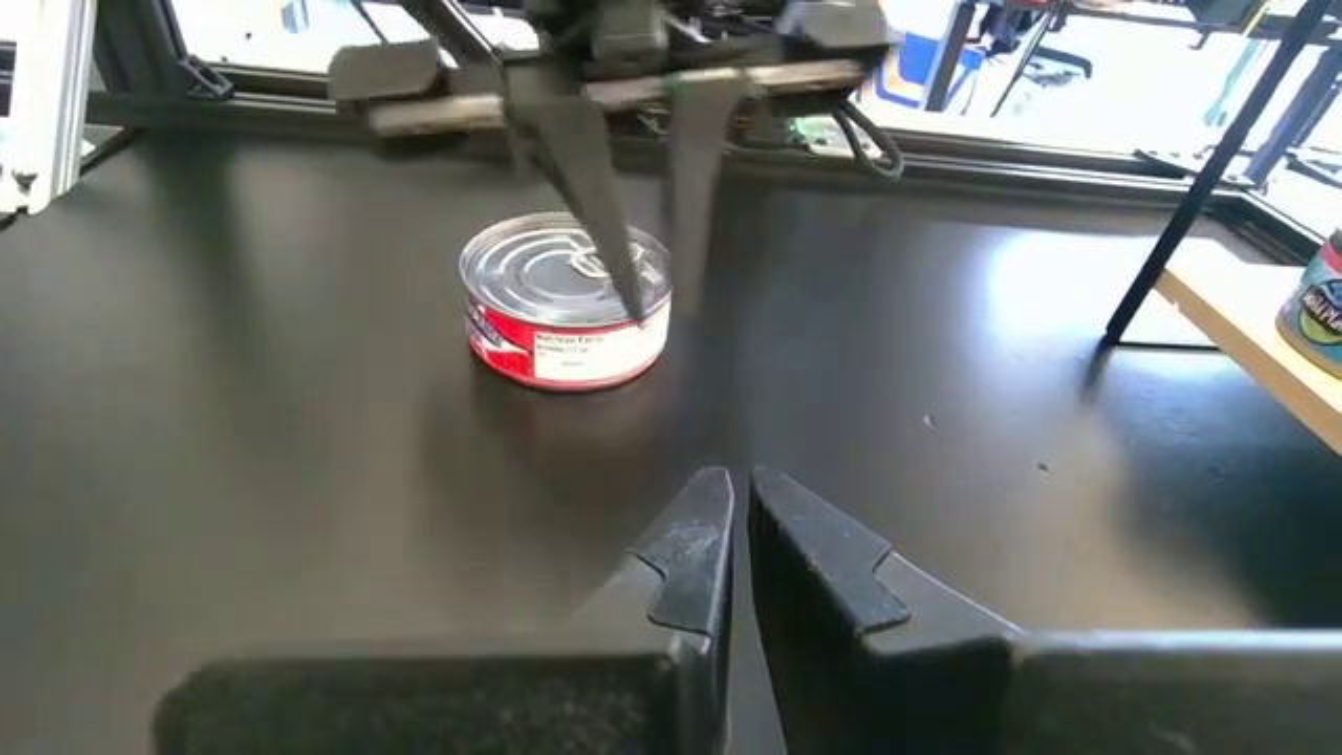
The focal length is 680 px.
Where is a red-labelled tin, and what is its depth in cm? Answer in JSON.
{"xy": [567, 305], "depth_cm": 24.8}
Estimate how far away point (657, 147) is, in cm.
46.4
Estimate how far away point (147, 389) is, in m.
0.23
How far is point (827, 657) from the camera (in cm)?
6.6
